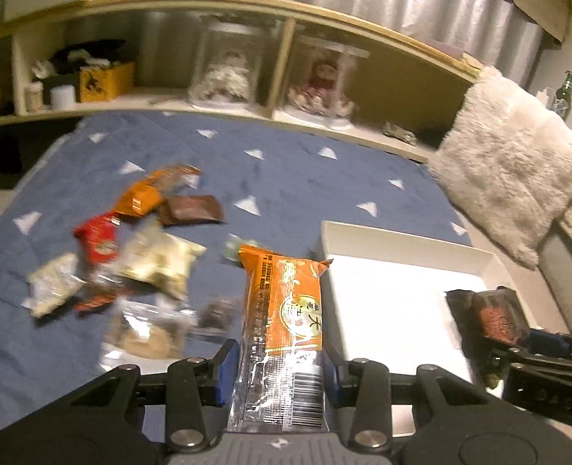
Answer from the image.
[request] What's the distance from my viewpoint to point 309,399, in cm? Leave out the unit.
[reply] 11
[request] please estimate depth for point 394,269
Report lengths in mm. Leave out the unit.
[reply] 428
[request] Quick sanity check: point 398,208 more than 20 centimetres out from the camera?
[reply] yes
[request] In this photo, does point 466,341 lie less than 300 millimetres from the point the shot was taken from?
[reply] yes
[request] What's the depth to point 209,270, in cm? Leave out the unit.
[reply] 35
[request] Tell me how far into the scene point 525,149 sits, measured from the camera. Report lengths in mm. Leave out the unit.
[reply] 510
